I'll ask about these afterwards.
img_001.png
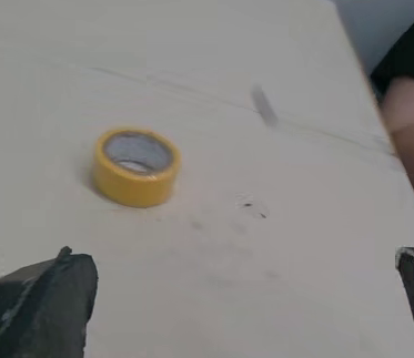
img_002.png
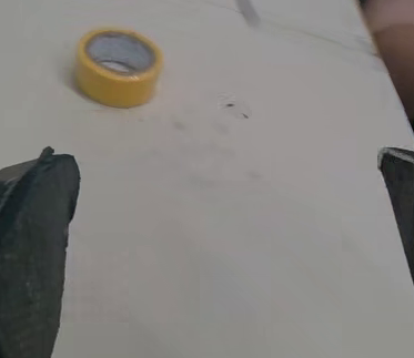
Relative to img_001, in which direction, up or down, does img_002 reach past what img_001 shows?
down
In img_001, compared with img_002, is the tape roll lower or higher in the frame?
lower
